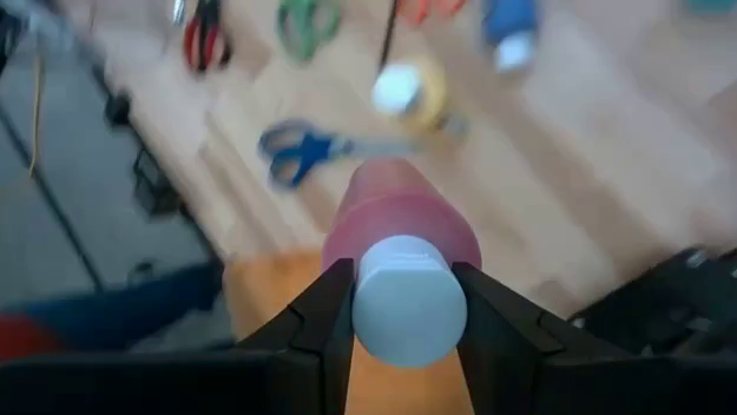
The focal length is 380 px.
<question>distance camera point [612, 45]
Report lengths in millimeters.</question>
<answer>334 millimeters.</answer>
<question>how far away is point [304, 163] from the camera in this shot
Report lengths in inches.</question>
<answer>17.7 inches.</answer>
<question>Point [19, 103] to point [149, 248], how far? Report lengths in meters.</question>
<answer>1.252 meters.</answer>
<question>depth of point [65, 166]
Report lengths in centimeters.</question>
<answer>207.8 centimeters.</answer>
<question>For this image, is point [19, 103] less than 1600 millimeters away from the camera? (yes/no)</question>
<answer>No.</answer>
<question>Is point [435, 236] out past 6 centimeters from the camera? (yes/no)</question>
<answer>Yes.</answer>
